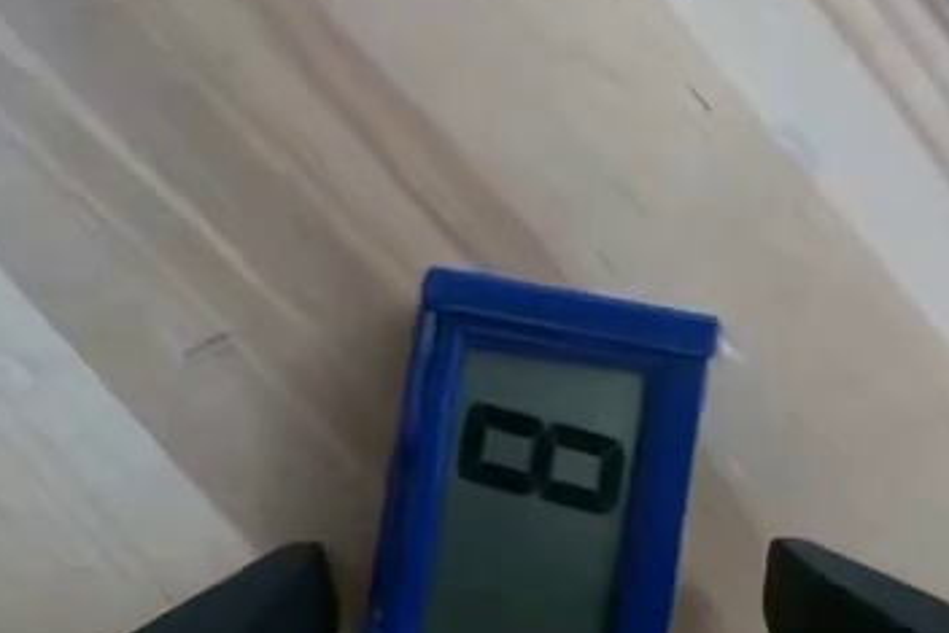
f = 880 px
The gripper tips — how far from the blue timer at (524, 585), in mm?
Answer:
15
